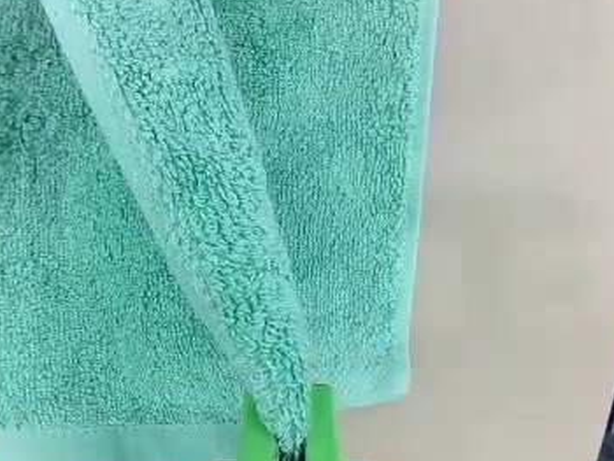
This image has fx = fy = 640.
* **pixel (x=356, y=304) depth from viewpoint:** 22.7 cm.
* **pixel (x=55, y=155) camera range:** 18.1 cm.
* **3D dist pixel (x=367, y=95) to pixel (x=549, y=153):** 8.1 cm.
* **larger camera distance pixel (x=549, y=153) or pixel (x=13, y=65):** Pixel (x=549, y=153).
